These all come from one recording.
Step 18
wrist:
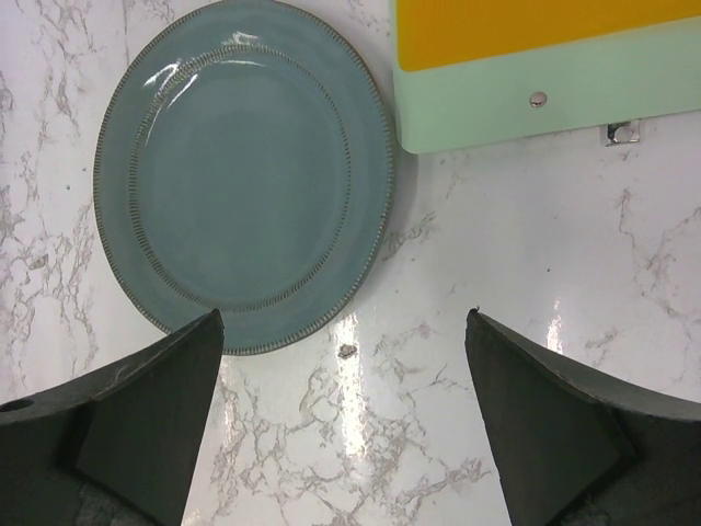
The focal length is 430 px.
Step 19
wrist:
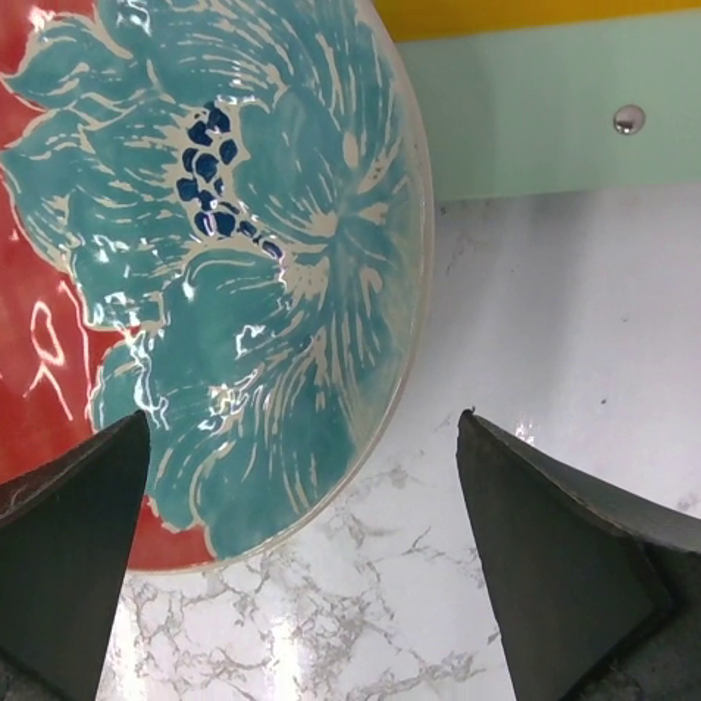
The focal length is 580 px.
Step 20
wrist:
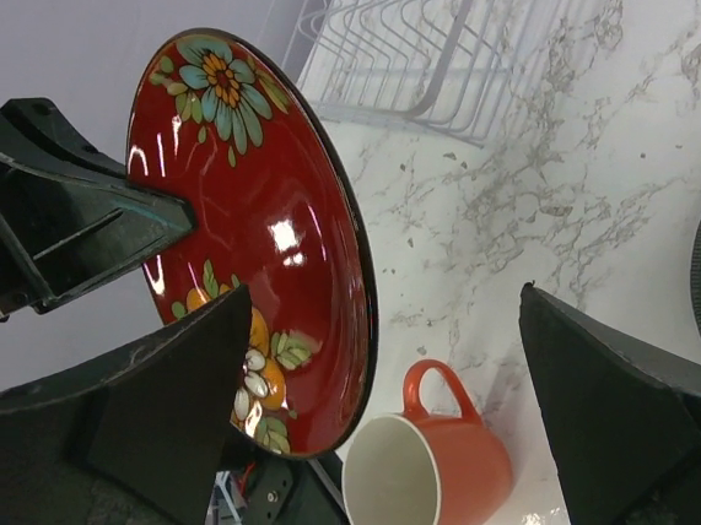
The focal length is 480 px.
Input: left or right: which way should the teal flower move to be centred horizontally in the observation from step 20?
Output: Right.
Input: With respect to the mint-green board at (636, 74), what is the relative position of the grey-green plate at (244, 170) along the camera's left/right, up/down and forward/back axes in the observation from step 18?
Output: 20 centimetres left, 3 centimetres down, 8 centimetres forward.
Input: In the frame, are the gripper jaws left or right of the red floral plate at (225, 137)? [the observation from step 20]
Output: Right.
